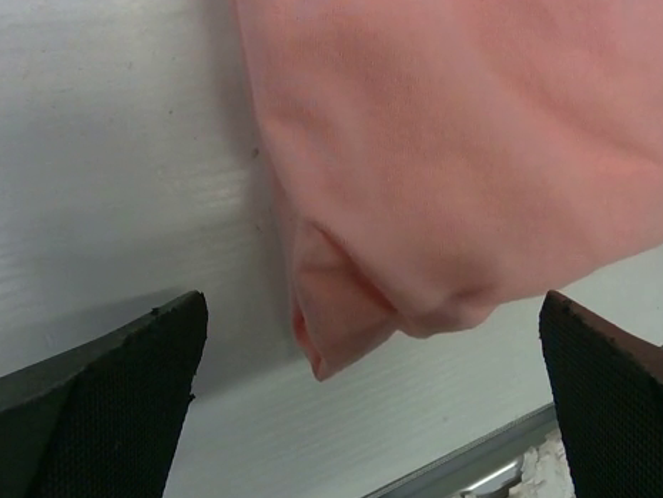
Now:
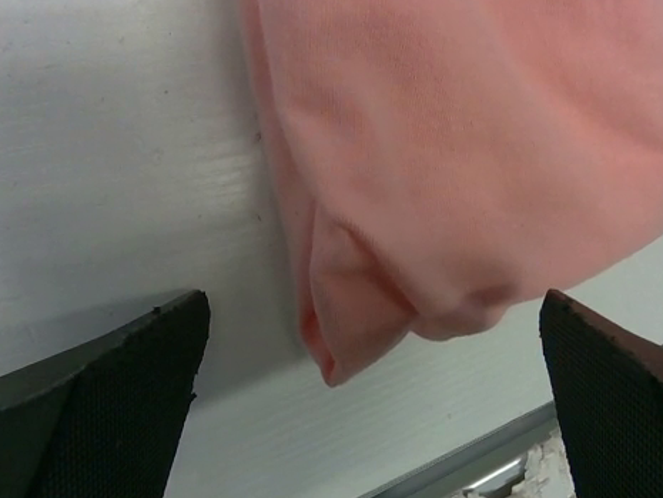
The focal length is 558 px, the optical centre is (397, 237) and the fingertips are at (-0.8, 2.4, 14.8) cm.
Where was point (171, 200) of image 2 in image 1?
[176, 212]
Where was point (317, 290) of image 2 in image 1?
[299, 290]
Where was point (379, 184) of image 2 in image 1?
[353, 189]
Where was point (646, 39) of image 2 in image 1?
[618, 49]
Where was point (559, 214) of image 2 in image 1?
[538, 218]
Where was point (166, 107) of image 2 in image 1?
[170, 126]
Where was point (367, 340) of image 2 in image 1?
[351, 337]
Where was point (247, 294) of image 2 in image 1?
[246, 298]
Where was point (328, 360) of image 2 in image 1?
[316, 356]
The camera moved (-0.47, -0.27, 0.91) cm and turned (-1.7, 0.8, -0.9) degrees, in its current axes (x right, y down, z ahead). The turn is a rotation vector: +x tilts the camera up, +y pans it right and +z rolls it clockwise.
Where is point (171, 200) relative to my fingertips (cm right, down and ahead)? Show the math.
In image 1: (176, 212)
Lens distortion: small
With the camera's turn undone = (176, 212) rotated by (1.7, -0.8, 0.9) degrees = (167, 192)
Parallax in y = 192 - 200 = -8 px, too small to triangulate
Depth ≈ 14.0 cm
Right of the camera = (x - centre x) * depth / focal length = (171 - 397) * 14.0 / 558 = -5.7 cm
Down from the camera = (y - centre y) * depth / focal length = (200 - 237) * 14.0 / 558 = -0.9 cm
Offset = (right, down, depth) - fingertips = (-5.7, -0.9, 14.0) - (-0.8, 2.4, 14.8) = (-4.9, -3.3, -0.8) cm
Between the fingers? no
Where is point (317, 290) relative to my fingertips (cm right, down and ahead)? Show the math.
In image 1: (299, 290)
Lens distortion: too large to triangulate
Depth ≈ 14.1 cm
Right of the camera = (x - centre x) * depth / focal length = (317 - 397) * 14.1 / 558 = -2.0 cm
Down from the camera = (y - centre y) * depth / focal length = (290 - 237) * 14.1 / 558 = 1.3 cm
Offset = (right, down, depth) - fingertips = (-2.0, 1.3, 14.1) - (-0.8, 2.4, 14.8) = (-1.2, -1.1, -0.7) cm
Between the fingers? maybe
